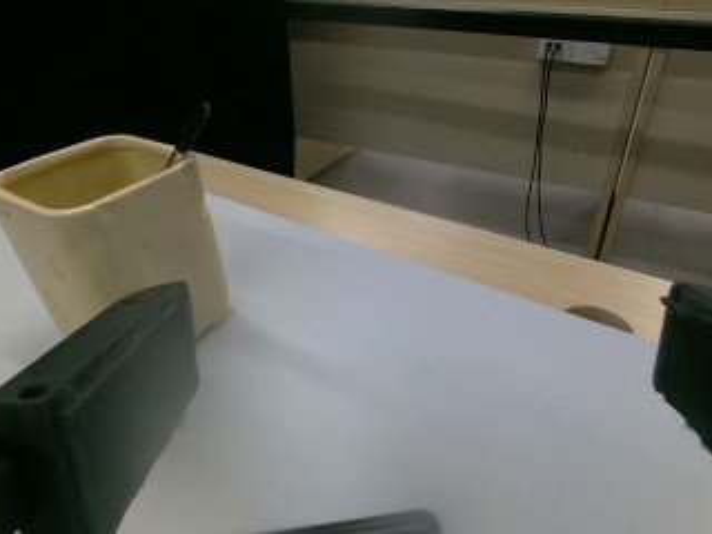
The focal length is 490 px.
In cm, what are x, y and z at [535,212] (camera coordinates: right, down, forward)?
(56.8, -17.2, 149.9)

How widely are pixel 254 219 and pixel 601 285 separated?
0.940 ft

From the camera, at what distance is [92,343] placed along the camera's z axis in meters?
0.070

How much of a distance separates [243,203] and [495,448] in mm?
356

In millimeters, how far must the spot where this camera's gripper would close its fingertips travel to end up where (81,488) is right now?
73

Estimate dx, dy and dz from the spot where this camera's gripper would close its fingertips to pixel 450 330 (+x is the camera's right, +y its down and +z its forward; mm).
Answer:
(44, 33, 185)

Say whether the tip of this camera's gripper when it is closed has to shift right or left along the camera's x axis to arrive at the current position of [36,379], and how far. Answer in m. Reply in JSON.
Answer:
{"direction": "left", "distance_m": 0.054}

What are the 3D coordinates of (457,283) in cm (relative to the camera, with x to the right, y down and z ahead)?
(7.1, 1.2, 33.3)

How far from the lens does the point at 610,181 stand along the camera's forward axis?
1.273 meters

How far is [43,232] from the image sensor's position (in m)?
0.224

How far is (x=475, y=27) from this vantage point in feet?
2.994

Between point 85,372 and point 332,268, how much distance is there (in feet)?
0.971

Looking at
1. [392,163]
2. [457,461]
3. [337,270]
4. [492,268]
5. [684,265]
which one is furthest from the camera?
[392,163]

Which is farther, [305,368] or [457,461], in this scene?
[305,368]

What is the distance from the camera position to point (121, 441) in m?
0.069

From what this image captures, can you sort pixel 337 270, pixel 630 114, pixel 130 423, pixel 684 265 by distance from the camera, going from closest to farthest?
1. pixel 130 423
2. pixel 337 270
3. pixel 630 114
4. pixel 684 265

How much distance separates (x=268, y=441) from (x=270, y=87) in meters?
1.144

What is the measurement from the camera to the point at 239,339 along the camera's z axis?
30.1cm

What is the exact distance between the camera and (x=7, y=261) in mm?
392

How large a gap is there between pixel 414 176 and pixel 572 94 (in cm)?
70.1

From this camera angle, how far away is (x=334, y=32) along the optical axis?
146.3 centimetres

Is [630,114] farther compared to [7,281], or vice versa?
[630,114]

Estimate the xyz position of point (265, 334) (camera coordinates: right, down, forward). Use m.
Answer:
(-0.055, 0.042, 0.304)

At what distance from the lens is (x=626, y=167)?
1240 millimetres

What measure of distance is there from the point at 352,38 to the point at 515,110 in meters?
0.532

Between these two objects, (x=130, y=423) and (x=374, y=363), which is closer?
(x=130, y=423)

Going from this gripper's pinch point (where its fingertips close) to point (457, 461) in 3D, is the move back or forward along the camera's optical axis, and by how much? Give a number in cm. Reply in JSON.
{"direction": "forward", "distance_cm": 11.2}
